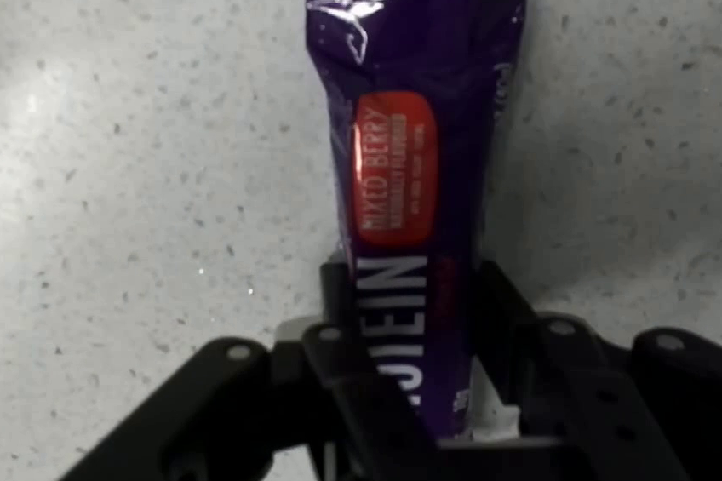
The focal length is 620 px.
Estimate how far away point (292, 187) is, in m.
0.163
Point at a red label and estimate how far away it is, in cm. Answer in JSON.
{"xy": [395, 180], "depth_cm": 13.8}
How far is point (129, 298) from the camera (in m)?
0.176
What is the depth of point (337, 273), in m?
0.156
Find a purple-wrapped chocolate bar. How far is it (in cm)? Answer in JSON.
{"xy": [414, 2], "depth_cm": 12.4}
